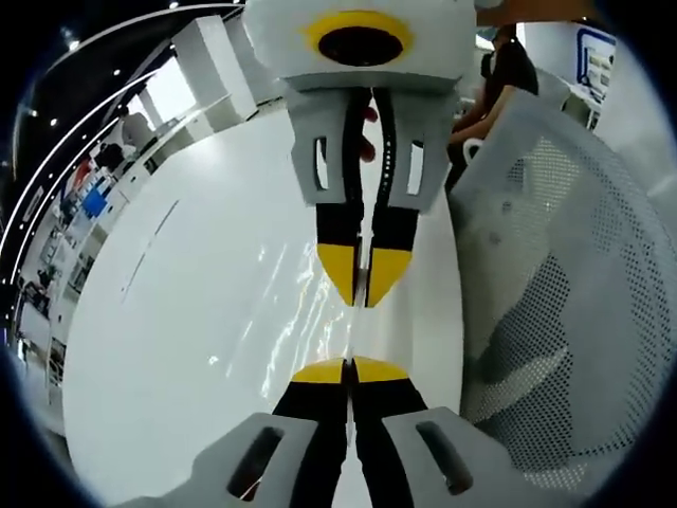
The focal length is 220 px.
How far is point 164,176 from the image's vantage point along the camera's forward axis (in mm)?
641

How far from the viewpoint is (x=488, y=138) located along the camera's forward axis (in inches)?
7.41

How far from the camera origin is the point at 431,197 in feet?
0.35

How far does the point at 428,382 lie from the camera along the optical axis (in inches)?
5.96

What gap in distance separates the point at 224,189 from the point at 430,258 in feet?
1.30

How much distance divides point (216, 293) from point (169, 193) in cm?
49.8

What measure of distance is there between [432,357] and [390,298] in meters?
0.07

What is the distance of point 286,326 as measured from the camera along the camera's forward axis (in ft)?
0.68

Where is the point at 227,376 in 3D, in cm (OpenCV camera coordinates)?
(-12.0, 12.4, 18.3)

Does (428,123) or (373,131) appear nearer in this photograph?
(428,123)

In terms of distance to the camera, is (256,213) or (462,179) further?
(256,213)

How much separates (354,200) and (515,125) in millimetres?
183

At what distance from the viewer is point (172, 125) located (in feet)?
8.42

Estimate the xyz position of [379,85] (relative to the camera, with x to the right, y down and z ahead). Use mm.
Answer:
(15, -73, 75)

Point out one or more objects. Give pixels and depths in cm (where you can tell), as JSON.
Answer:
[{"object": "blue sign", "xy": [596, 58]}, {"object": "clear resealable bag", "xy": [355, 328]}, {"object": "white tabletop", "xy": [189, 318], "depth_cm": 23.3}]

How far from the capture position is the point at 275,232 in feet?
0.94

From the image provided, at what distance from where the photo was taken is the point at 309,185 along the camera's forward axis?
4.56 inches
